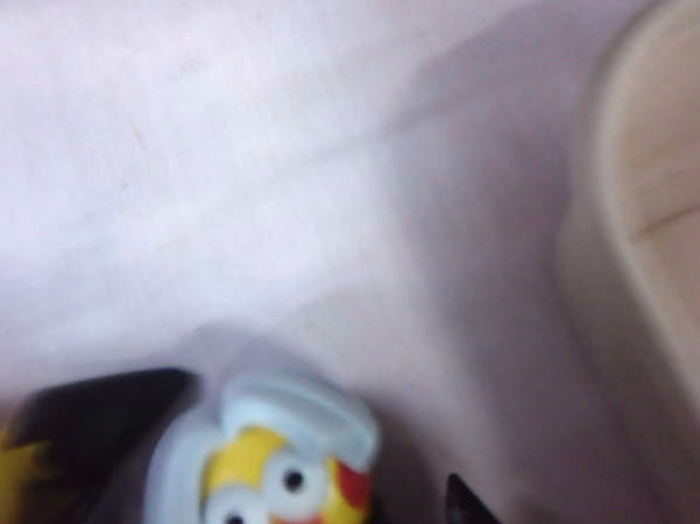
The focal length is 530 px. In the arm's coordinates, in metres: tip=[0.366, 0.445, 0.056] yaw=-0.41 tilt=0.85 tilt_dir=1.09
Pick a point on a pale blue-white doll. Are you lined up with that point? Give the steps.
Pale blue-white doll: at (263, 482)
Going straight down, the gripper lands at: (284, 483)
Error right in the image ~ -0.004 m
Error up in the image ~ 0.001 m
Image right, in the arm's axes = (cos(yaw), sin(yaw)) = (cos(-0.41), sin(-0.41)) = (0.917, -0.399)
Image up, in the arm's axes = (-sin(yaw), cos(yaw)) = (0.399, 0.917)
Move = error right * image right + error up * image up = -0.004 * (0.917, -0.399) + 0.001 * (0.399, 0.917) = (-0.003, 0.003) m
Target = tip + move = (0.366, 0.445) + (-0.003, 0.003) = (0.363, 0.448) m
Length of the move = sqrt((-0.003)**2 + 0.003**2) = 0.004 m
Lined up (within 0.02 m)? 0.004 < 0.02, so yes
